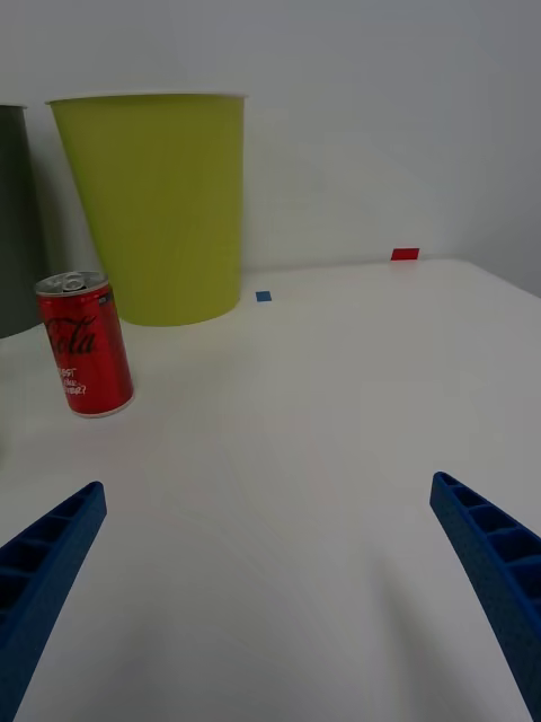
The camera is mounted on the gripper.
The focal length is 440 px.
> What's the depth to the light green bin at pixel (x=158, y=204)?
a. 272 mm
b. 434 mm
b
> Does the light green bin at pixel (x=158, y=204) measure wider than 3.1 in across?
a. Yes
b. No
a
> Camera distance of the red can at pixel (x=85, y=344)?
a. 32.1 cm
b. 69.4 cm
a
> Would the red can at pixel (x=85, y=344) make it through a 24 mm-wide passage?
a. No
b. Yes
a
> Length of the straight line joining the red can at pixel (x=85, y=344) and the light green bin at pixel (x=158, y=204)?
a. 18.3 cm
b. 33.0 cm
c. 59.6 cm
a
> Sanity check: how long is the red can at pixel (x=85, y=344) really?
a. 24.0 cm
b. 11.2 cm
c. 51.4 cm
b
